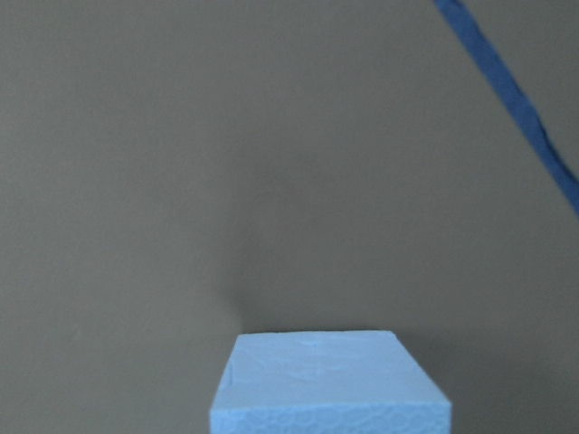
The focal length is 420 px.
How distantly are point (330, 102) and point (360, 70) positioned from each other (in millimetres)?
18

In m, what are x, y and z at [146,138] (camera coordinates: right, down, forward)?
(-0.059, -0.033, 0.173)

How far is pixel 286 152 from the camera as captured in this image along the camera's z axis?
17.4cm

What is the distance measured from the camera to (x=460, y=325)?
0.178 metres

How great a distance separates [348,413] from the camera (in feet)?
0.355

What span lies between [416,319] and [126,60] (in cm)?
16.2

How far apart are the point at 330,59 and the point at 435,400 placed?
0.432 ft

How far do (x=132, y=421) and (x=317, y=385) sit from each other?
101 millimetres

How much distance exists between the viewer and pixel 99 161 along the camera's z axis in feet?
0.570

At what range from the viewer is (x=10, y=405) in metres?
0.176

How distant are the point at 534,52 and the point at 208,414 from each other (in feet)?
0.671

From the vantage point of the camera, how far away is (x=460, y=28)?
0.174 metres

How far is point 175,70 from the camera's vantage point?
172 mm

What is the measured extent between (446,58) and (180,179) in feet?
0.398

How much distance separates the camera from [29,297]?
175mm

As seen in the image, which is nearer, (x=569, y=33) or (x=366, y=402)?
(x=366, y=402)

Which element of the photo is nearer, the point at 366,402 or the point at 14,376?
the point at 366,402

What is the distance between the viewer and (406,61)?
174 mm

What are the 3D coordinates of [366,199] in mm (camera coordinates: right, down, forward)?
(32, -8, 175)

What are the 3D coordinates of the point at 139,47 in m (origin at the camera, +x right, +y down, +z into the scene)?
(-0.061, -0.070, 0.172)
